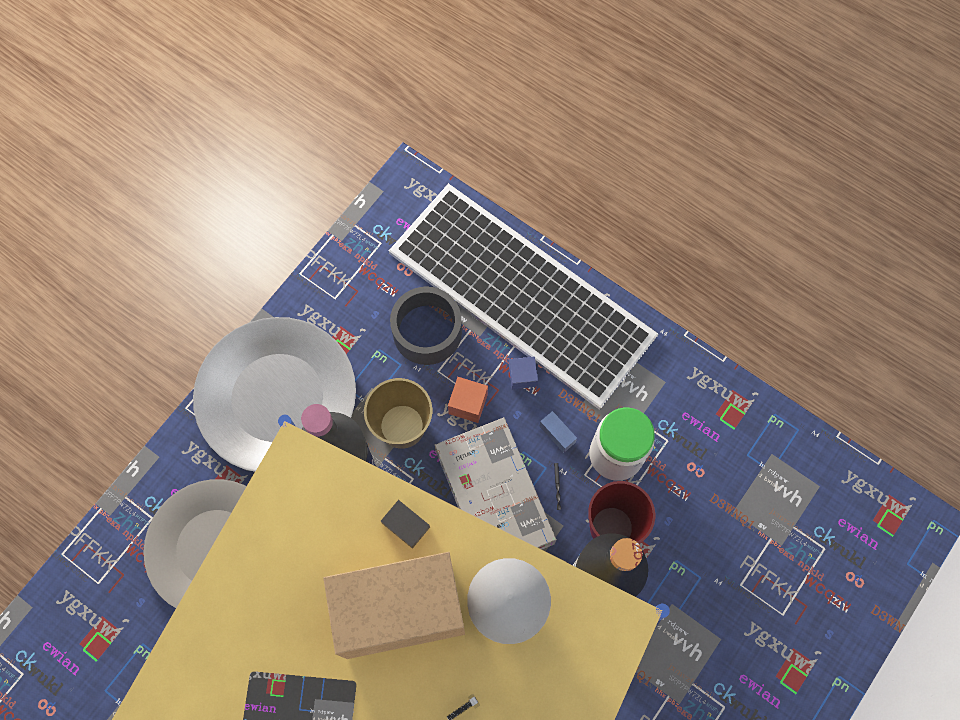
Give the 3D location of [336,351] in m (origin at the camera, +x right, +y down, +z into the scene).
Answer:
(-0.188, -0.011, 1.425)

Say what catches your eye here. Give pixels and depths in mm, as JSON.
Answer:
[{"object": "jar", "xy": [622, 443], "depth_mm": 1293}]

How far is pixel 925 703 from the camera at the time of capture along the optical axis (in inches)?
43.81

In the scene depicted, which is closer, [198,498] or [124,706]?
[124,706]

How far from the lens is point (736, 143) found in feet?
7.733

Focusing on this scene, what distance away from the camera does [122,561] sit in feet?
4.463

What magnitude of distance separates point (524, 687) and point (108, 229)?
1.729 m

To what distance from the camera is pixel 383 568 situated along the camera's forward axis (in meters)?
0.818

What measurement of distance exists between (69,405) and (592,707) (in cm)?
160.6

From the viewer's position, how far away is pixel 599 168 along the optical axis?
92.04 inches

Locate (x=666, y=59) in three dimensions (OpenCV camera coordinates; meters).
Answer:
(0.416, -0.670, 2.422)

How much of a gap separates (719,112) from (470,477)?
1.348 m

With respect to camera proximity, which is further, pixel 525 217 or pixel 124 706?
pixel 525 217

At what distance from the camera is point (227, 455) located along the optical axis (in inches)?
54.35

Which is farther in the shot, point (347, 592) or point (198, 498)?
point (198, 498)

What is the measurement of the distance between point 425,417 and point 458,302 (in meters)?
0.172

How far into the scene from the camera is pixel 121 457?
2139 millimetres

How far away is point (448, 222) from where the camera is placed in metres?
1.487
